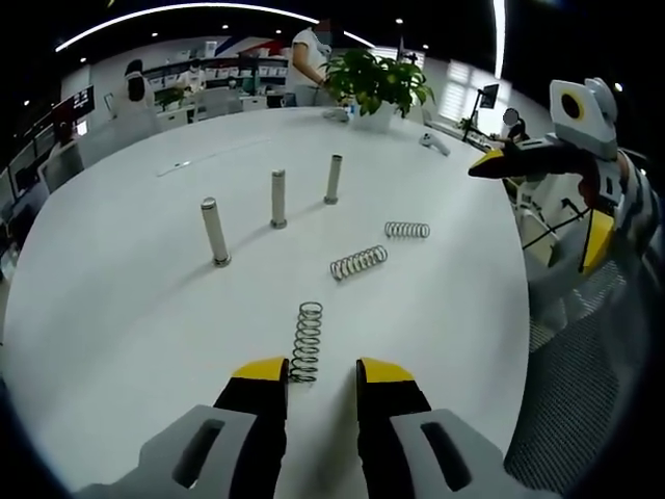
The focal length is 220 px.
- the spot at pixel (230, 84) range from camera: 329.5 centimetres
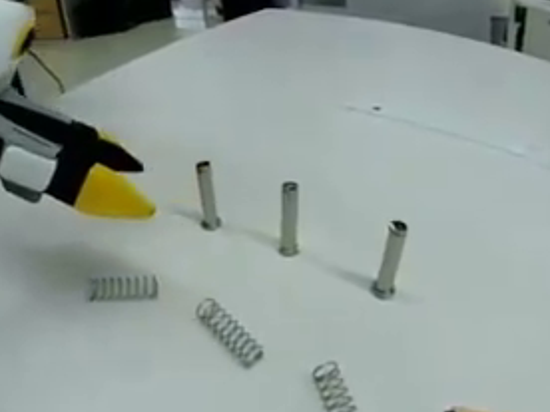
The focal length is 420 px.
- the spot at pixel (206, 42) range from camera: 83.8 centimetres
